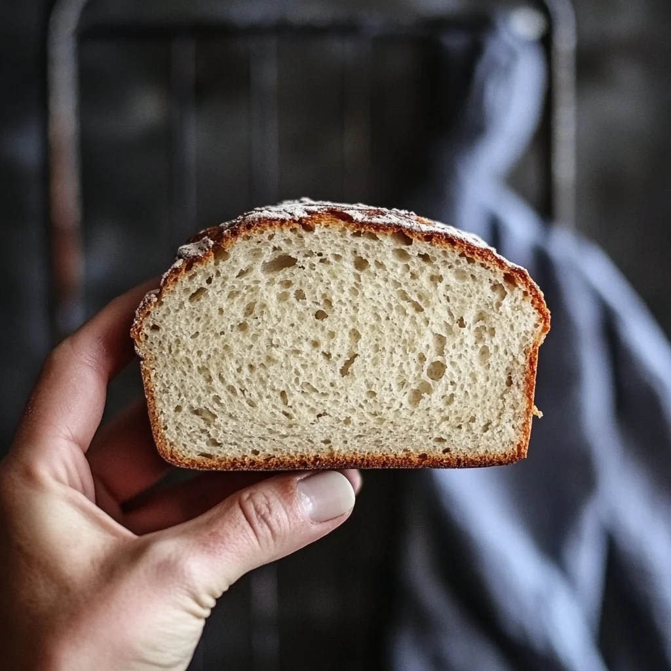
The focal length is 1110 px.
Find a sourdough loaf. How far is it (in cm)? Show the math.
Location: (339, 343)
Opposite edges: (135, 343), (537, 346)
Size in pixels = sqrt((537 - 135)**2 + (346 - 343)**2) = 402 px
Actual size ~ 11.0 cm
Distance = focal length * actual size / size in pixels = 1110 * 11.0 / 402 = 30.4 cm
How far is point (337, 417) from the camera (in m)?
0.307
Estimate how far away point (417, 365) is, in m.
0.304
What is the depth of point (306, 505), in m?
0.303
